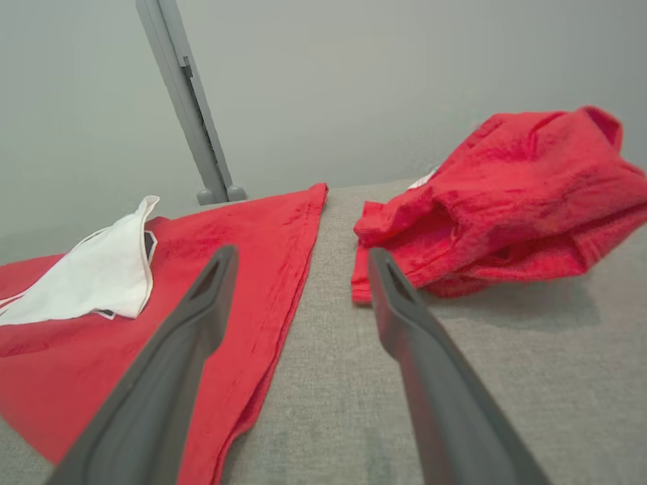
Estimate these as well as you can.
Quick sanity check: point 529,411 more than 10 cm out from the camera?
yep
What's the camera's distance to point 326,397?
about 18.6 cm
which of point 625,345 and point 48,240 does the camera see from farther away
point 48,240
